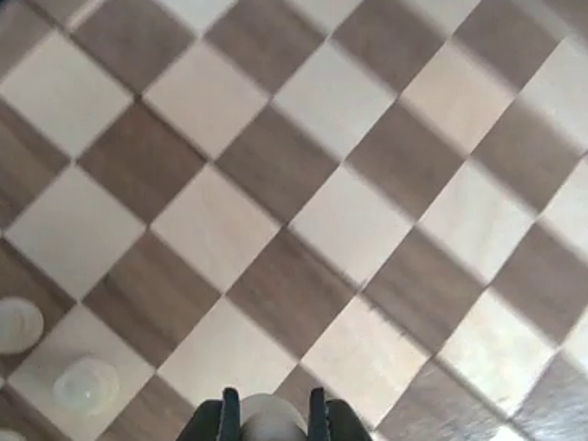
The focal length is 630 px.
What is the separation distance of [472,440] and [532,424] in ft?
0.066

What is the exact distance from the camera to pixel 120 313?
0.608 ft

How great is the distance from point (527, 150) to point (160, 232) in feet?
0.408

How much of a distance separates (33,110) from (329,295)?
107mm

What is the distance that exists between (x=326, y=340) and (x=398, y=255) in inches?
1.40

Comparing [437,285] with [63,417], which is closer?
[63,417]

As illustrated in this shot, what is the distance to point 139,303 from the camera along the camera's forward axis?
18.7 centimetres

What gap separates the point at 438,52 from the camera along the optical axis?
0.707 feet

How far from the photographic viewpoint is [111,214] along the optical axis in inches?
7.46

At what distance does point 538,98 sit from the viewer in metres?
0.218

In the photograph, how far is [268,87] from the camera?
20.4 cm

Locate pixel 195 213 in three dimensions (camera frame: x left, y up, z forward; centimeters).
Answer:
(3.0, 0.2, 19.3)

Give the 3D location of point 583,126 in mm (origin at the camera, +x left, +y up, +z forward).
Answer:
(-100, 32, 219)

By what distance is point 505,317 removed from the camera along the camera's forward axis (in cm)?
20.3

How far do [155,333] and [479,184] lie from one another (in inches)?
4.49

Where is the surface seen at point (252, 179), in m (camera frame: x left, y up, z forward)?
(0.013, 0.013, 0.198)

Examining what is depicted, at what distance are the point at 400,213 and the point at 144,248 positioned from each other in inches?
3.19

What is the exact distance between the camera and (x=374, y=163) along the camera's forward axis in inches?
8.07

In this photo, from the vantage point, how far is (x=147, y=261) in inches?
7.44

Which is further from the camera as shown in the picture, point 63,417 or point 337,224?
point 337,224

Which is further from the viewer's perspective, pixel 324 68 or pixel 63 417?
pixel 324 68
